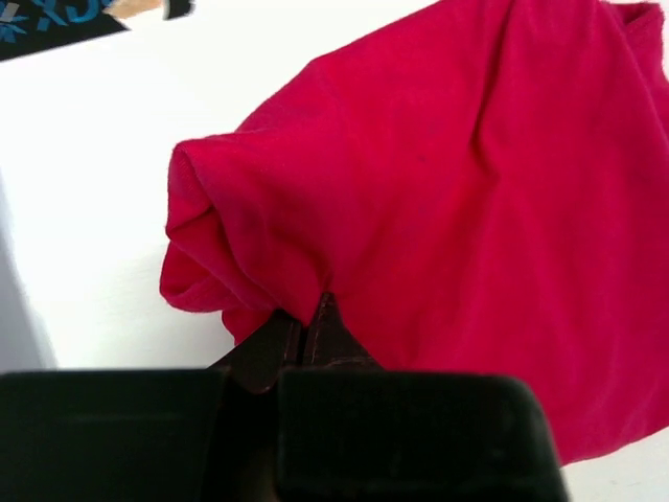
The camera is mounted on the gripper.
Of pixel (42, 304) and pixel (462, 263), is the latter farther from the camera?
no
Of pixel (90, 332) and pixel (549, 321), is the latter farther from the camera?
no
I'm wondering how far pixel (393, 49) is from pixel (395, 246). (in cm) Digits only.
8.3
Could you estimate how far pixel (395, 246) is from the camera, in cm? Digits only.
16.6
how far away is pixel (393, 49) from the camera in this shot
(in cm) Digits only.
17.2
